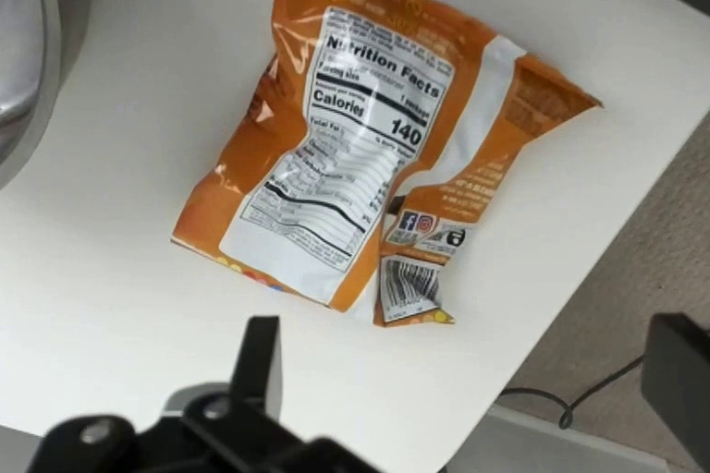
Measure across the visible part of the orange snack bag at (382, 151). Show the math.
Actual size ≈ 12.9 cm
Endpoints: (315, 300), (449, 7)
Size in the image = √((449 − 315)² + (300 − 7)²) = 322 px
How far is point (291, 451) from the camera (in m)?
0.097
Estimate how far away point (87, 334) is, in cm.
34.3
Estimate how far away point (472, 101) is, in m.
0.255
